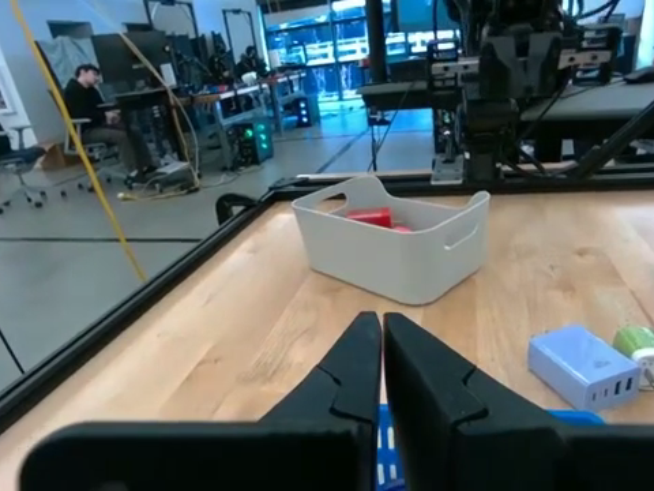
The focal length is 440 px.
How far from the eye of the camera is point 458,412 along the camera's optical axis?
60mm

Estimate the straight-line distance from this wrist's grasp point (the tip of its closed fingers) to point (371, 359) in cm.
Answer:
3.2

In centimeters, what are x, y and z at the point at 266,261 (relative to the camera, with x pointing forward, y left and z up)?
(57.8, 7.9, -2.1)

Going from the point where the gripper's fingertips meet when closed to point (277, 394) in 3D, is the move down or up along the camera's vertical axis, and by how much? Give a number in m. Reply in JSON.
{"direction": "down", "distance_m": 0.097}

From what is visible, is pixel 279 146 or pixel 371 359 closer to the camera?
pixel 371 359

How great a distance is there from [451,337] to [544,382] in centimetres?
8.4

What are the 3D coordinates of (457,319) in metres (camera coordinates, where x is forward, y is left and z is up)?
(0.402, -0.120, -0.068)

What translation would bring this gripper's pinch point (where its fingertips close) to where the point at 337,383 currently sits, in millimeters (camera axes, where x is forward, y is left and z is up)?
(-41, 11, -1)

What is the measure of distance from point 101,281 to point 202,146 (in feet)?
8.863

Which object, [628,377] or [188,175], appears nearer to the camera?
[628,377]

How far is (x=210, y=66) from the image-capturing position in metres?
4.945

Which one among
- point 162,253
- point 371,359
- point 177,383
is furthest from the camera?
point 162,253

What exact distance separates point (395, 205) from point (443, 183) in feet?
0.655

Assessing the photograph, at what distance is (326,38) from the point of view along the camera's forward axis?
4.988 meters

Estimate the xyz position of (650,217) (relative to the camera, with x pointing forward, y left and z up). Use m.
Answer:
(0.549, -0.413, 0.036)

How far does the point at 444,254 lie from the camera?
0.420 metres

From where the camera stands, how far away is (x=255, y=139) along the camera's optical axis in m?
5.014

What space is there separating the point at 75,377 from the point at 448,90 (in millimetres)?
472

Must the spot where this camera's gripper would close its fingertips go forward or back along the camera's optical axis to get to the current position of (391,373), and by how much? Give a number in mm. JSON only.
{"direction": "back", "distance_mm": 21}

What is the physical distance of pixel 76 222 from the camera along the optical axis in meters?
3.954

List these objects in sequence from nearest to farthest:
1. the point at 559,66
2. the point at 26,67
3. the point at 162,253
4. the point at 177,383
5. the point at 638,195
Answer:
the point at 177,383
the point at 559,66
the point at 638,195
the point at 162,253
the point at 26,67

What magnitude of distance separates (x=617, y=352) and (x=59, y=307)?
275.6 cm

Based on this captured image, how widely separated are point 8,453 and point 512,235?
549 mm

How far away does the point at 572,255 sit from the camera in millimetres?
485

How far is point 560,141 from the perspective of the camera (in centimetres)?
95.4

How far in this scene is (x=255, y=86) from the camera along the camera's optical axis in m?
5.103

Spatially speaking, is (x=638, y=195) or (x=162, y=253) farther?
(x=162, y=253)
